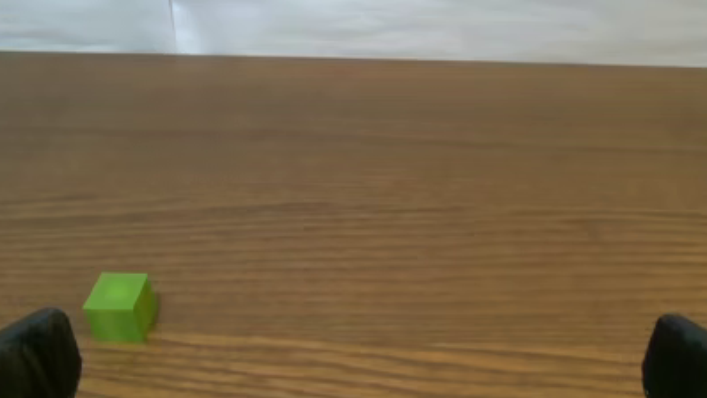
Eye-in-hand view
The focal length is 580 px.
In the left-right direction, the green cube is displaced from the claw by 12 cm left.
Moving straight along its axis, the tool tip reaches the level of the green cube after 16 cm.
